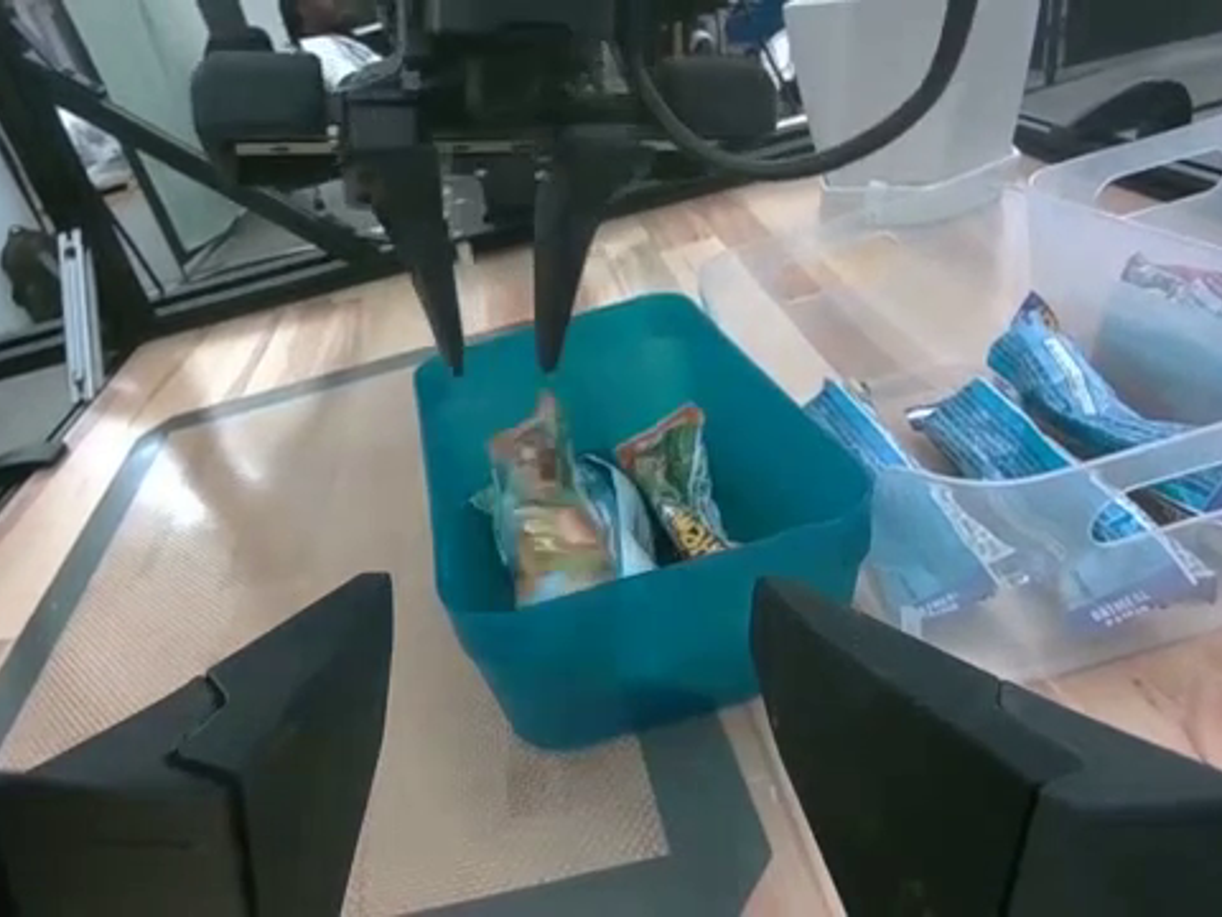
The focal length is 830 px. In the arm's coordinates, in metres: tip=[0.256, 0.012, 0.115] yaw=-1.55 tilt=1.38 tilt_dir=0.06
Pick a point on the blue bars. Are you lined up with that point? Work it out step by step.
Blue bars: pixel (1055, 383)
Where the gripper would land if lowered straight down: below the picture
Error right in the picture ≈ 0.180 m
Error up in the picture ≈ 0.191 m
Picture right, in the arm's axes = (cos(yaw), sin(yaw)) = (cos(-1.55), sin(-1.55)) = (0.021, -1.000)
Picture up, in the arm's axes = (-sin(yaw), cos(yaw)) = (1.000, 0.021)
Move = error right × picture right + error up × picture up = 0.180 × (0.021, -1.000) + 0.191 × (1.000, 0.021) = (0.195, -0.176) m
New position = tip + move = (0.256, 0.012) + (0.195, -0.176) = (0.451, -0.164) m
Length of the move = √(0.195² + (-0.176)²) = 0.263 m
Lined up (within 0.02 m)? 0.263 ≥ 0.02, so no
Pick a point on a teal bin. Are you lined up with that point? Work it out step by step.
Teal bin: pixel (660, 640)
Where the gripper would land if lowered straight down: below the picture
Error right in the picture ≈ 0.016 m
Error up in the picture ≈ 0.089 m
Picture right, in the arm's axes = (cos(yaw), sin(yaw)) = (cos(-1.55), sin(-1.55)) = (0.021, -1.000)
Picture up, in the arm's axes = (-sin(yaw), cos(yaw)) = (1.000, 0.021)
Move = error right × picture right + error up × picture up = 0.016 × (0.021, -1.000) + 0.089 × (1.000, 0.021) = (0.089, -0.014) m
New position = tip + move = (0.256, 0.012) + (0.089, -0.014) = (0.345, -0.002) m
Length of the move = √(0.089² + (-0.014)²) = 0.090 m
Lined up (within 0.02 m)? 0.090 ≥ 0.02, so no
